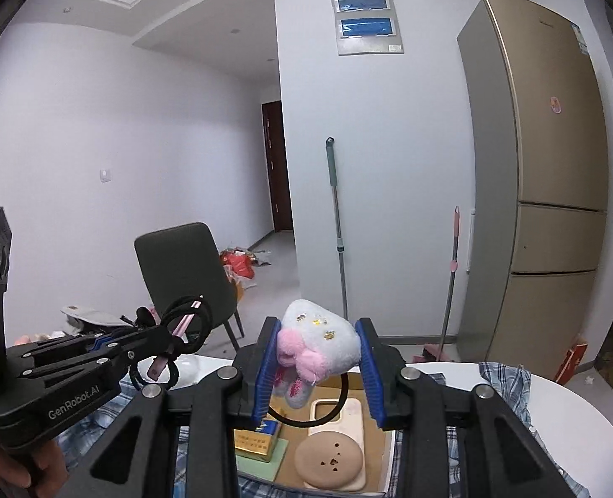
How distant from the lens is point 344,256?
4.385 ft

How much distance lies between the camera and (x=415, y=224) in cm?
118.9

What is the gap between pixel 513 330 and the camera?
733 mm

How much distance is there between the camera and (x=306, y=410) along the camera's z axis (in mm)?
318

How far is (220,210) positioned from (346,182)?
6.424 feet

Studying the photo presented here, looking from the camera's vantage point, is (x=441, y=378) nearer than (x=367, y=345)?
No

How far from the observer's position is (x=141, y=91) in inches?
58.38

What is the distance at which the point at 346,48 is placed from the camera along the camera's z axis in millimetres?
986

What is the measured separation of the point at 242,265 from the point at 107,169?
1.537m

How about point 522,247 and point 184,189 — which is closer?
point 522,247

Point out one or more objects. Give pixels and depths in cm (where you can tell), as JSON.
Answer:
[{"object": "round tan compact", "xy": [328, 460], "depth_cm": 22.0}, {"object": "round white table", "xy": [567, 418]}, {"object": "gold packet", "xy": [257, 439], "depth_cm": 25.4}, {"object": "open cardboard box", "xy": [385, 487]}, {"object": "phone case", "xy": [337, 414]}, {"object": "fridge", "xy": [538, 179]}]

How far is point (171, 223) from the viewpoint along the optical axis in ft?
6.703

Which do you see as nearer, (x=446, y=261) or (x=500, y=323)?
(x=500, y=323)

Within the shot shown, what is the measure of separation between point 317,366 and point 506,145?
97.0 cm

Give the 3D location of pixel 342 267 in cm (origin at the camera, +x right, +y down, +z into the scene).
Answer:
(18.8, 9.8, 133.1)

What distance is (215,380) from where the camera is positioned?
0.070 metres

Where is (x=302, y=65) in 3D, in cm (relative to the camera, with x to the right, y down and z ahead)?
(-3.0, -93.9, 107.3)

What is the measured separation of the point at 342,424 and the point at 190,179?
8.146 feet
